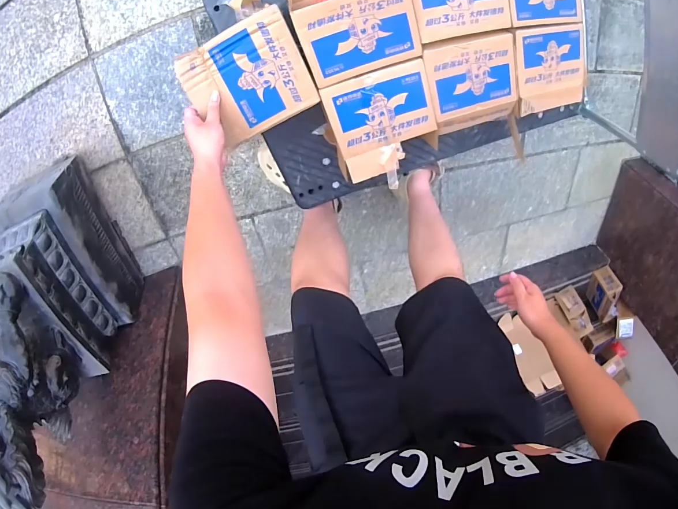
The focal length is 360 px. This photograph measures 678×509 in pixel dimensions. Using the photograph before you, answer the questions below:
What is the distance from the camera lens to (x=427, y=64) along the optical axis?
576 millimetres

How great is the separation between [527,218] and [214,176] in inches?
48.94

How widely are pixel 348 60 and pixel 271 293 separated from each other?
95.8 cm

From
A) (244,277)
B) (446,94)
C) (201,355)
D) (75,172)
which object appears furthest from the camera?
(75,172)

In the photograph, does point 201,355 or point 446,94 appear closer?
point 201,355

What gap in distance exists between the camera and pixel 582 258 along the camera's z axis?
146.7 centimetres

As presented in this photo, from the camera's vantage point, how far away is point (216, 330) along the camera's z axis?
0.348 metres

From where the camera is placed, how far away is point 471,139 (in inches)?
31.94

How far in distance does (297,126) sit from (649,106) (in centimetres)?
75.5

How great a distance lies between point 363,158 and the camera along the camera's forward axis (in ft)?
2.234

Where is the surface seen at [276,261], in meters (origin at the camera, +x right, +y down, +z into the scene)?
(-0.216, 0.024, 1.219)

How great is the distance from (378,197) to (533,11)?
2.378 feet

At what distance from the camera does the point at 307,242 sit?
31.15 inches

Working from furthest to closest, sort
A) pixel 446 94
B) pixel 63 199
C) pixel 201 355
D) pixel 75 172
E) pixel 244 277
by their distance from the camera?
pixel 75 172, pixel 63 199, pixel 446 94, pixel 244 277, pixel 201 355

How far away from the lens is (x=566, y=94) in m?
0.640

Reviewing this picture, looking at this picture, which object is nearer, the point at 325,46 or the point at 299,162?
the point at 325,46

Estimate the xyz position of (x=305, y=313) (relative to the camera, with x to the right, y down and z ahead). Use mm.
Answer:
(-60, 104, 620)

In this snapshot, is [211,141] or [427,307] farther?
[427,307]

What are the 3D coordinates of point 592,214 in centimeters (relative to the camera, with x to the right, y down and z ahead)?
(119.0, -18.0, 137.2)

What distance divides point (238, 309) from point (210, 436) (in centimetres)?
15.0

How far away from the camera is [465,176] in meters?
1.120

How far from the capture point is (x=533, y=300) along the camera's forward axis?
0.549 metres

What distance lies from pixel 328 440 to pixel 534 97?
781 millimetres
